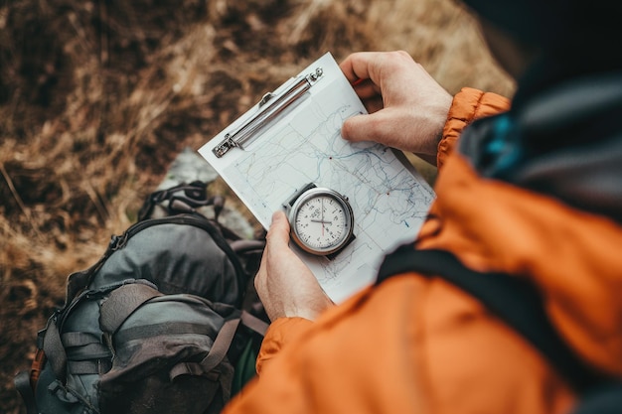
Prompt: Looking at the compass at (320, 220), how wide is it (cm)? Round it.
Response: 7 centimetres

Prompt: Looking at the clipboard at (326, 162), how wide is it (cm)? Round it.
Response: 17 centimetres

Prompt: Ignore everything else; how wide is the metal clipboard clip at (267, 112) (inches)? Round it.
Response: 1 inch

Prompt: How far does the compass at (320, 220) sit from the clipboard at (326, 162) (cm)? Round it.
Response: 7 centimetres

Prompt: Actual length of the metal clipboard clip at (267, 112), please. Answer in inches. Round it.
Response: 6 inches

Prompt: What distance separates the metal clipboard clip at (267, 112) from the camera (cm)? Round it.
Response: 76 centimetres

